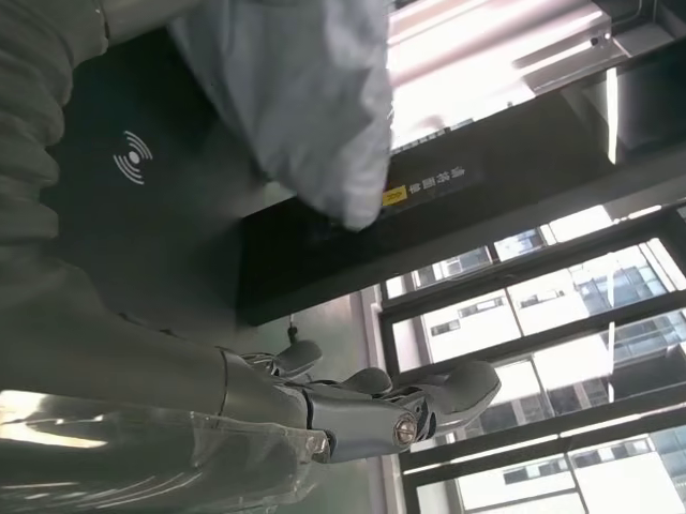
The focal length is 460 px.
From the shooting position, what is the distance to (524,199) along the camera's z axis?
433 mm

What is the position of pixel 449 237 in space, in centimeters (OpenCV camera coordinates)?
(10.6, -2.0, 45.2)

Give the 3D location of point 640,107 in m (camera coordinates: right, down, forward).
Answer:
(0.292, -0.147, 0.433)

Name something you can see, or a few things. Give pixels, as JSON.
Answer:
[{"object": "package", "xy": [296, 96]}]

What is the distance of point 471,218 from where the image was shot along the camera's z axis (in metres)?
0.447

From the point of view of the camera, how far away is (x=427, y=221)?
46.8 cm

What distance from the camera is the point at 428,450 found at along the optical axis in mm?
2984

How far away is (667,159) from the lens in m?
0.398

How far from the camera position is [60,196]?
347 mm

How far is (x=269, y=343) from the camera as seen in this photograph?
1.844 ft

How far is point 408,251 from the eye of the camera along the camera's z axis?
463 mm
